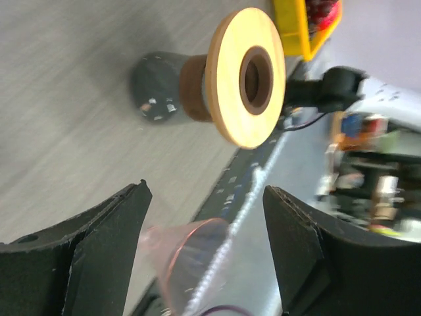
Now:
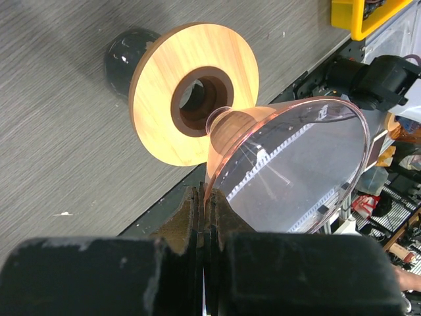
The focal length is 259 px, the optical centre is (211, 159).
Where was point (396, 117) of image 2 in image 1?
[339, 129]
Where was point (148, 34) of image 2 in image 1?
[161, 57]
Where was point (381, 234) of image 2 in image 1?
hidden
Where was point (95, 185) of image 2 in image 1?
hidden
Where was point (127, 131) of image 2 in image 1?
[150, 156]
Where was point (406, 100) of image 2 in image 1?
[363, 95]
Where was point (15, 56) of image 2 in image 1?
[49, 76]
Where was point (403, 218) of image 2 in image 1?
hidden
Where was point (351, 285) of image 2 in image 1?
on the gripper
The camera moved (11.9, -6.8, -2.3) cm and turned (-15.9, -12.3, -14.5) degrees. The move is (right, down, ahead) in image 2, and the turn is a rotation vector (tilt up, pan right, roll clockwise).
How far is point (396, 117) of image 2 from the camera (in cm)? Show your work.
Match in image 1: (339, 129)
Lens distortion: small
Without the rotation = (339, 129) rotated by (15.9, 12.3, 14.5) degrees = (443, 91)
Disparity in x = 443 - 396 = 47 px
Pixels from centre = 443 - 211 = 232 px
Depth = (focal length * move right - pixels from centre * move ahead) / disparity = (259 * 11.9 - 232 * (-2.3)) / 47 = (3082.1 - (-533.6)) / 47 = 3615.7 / 47 = 76.9 cm
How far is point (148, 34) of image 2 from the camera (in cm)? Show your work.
Match in image 1: (161, 57)
Lens distortion: small
Without the rotation = (161, 57) rotated by (15.9, 12.3, 14.5) degrees = (255, -41)
Disparity in x = 255 - 148 = 107 px
Pixels from centre = 255 - 211 = 44 px
Depth = (focal length * move right - pixels from centre * move ahead) / disparity = (259 * 11.9 - 44 * (-2.3)) / 107 = (3082.1 - (-101.2)) / 107 = 3183.3 / 107 = 29.8 cm
